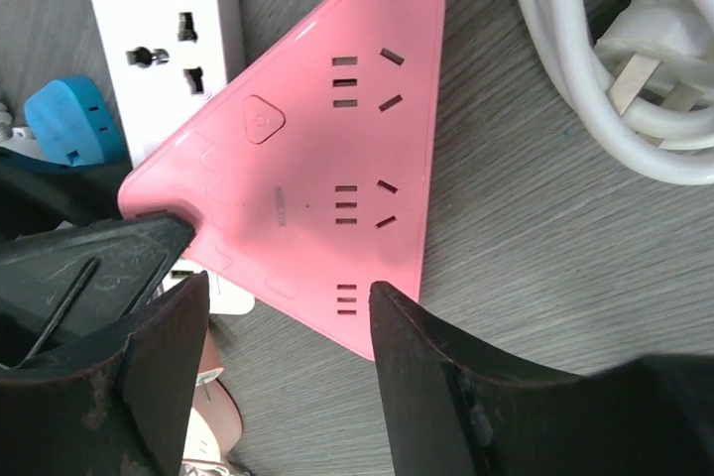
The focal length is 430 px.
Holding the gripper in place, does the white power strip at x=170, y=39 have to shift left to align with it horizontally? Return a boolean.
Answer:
false
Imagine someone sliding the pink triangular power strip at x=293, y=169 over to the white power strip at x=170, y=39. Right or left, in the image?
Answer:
left
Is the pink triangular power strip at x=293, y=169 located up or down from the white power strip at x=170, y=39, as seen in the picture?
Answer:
down
